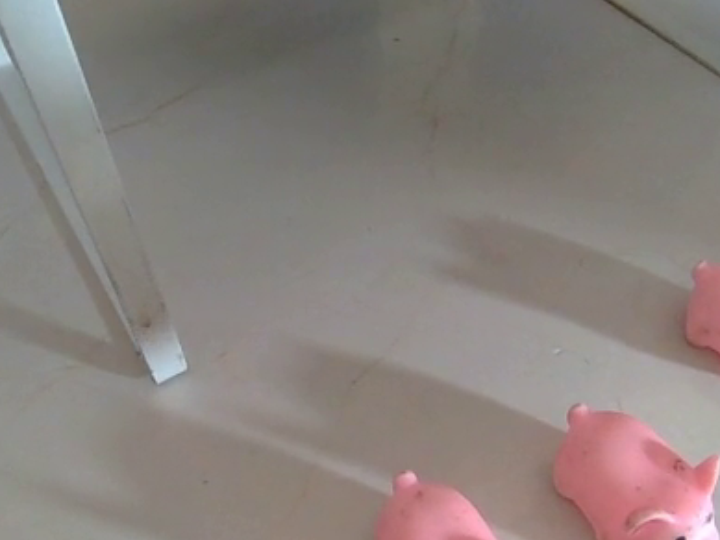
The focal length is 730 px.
[request] What is the distance between the camera and the surface at <685, 184>?
[reply] roughly 299 millimeters
[request] What is the distance between the camera and the surface at <300, 446>?
[reply] roughly 222 millimeters
[request] What is the distance between the camera and the surface at <476, 61>?
[reply] roughly 348 millimeters
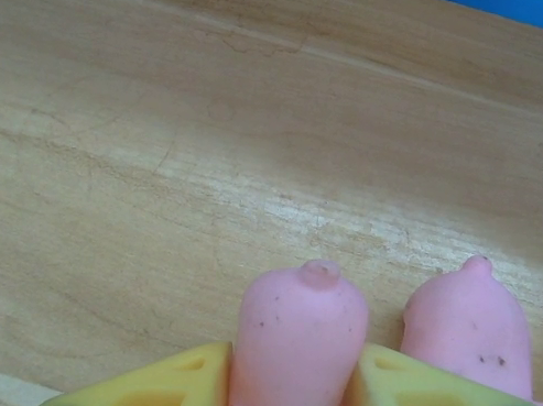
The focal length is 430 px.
[request] What is the distance between the camera and the surface at <387, 370>?
[reply] roughly 75 millimeters
[request] What is the distance between the camera and the surface at <390, 118>?
[reply] roughly 154 millimeters
[request] What is the distance between the camera and the surface at <210, 319>?
[reply] roughly 117 millimeters
